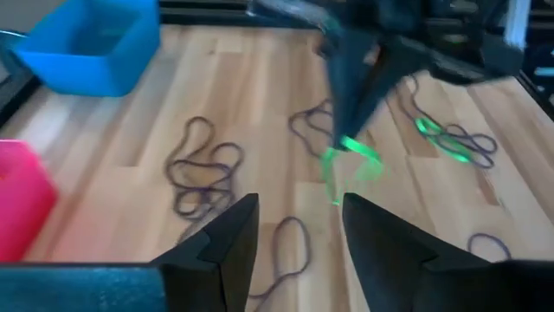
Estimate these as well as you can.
<question>Is the pink basket at (28, 191) farther from the left or right edge of the photo?
A) right
B) left</question>
<answer>A</answer>
<question>If you faced the camera, which of your ears, left or right, would be nearer to the pink basket at (28, 191)?
A) right
B) left</question>
<answer>A</answer>
